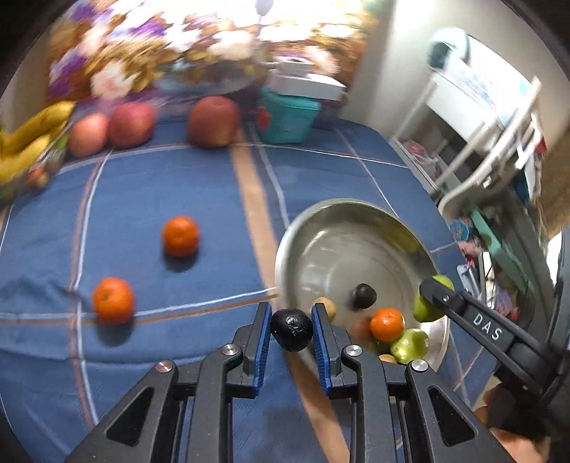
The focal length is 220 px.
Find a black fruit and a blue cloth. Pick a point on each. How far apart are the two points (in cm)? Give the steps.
Black fruit: at (292, 329), depth ≈ 10.7 cm
Blue cloth: at (160, 185), depth ≈ 21.8 cm
Difference across the image ≈ 19.2 cm
Depth difference = 21.8 - 10.7 = 11.1 cm
Total distance = sqrt(difference across the image^2 + depth difference^2) = sqrt(19.2^2 + 11.1^2) = 22.2 cm
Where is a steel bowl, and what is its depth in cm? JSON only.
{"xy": [296, 242], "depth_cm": 21.0}
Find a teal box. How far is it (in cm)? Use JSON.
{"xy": [287, 118], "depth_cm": 28.4}
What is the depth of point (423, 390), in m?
0.050
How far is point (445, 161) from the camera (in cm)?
65.9
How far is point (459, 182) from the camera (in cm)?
61.4
